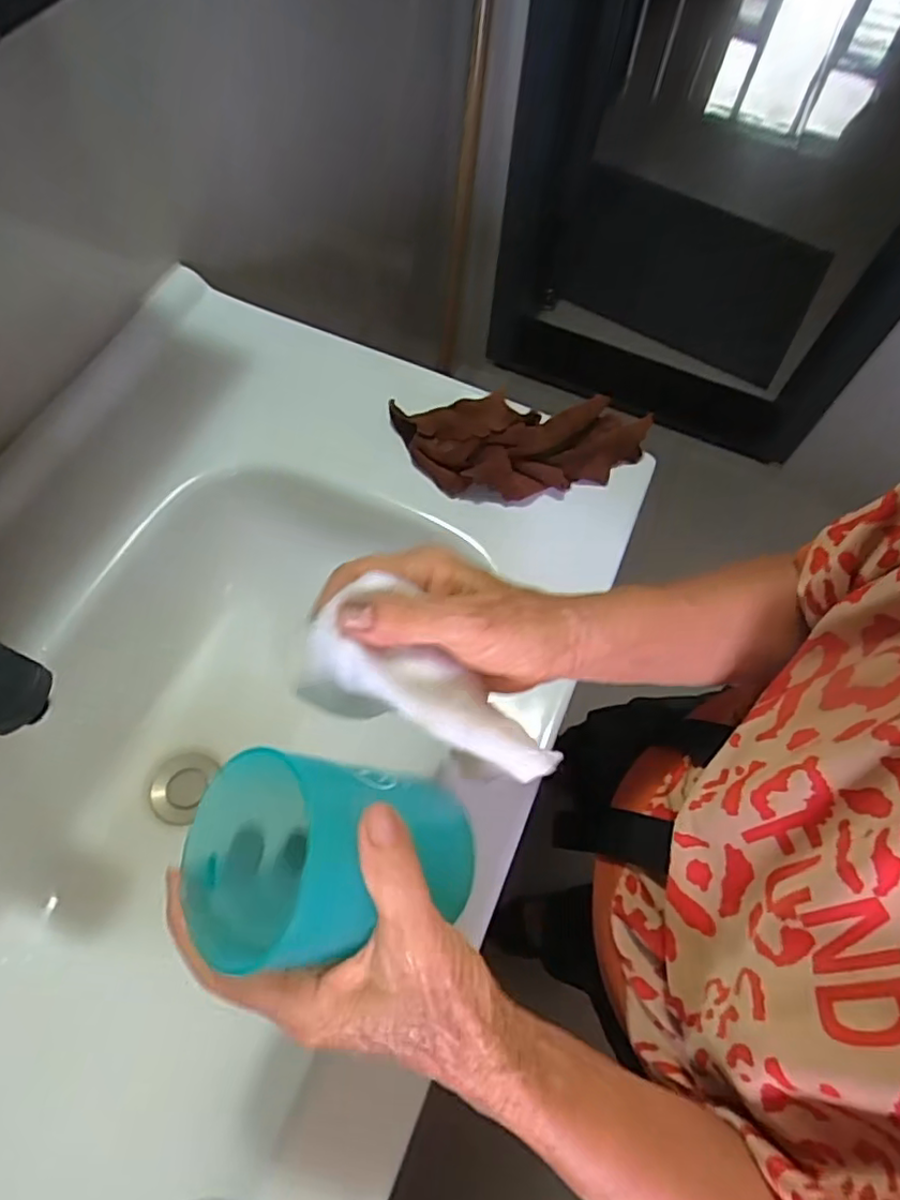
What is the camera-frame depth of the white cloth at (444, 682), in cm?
29.4
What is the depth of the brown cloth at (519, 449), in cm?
54.8
